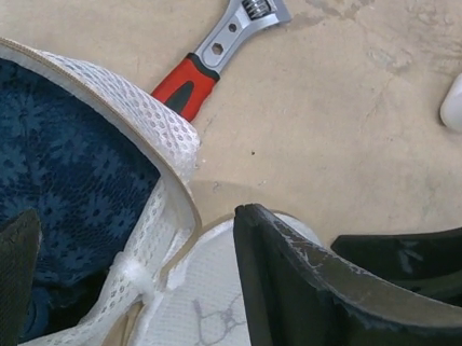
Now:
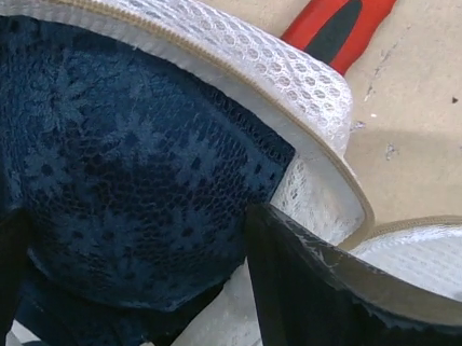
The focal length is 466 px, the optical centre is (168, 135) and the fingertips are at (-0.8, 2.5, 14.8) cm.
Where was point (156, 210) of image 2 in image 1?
[80, 193]
